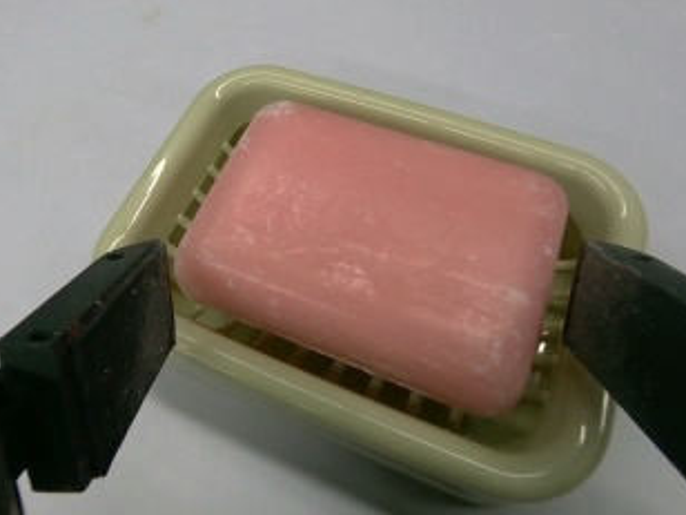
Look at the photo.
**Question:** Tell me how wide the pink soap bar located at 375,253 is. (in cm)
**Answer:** around 5.3 centimetres

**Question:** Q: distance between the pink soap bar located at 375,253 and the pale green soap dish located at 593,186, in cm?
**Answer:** around 6.1 centimetres

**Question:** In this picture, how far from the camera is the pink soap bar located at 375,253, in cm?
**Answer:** around 10.0 centimetres

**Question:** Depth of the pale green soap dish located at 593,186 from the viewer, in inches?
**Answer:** around 4.7 inches

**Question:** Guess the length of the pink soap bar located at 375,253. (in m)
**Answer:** around 0.075 metres

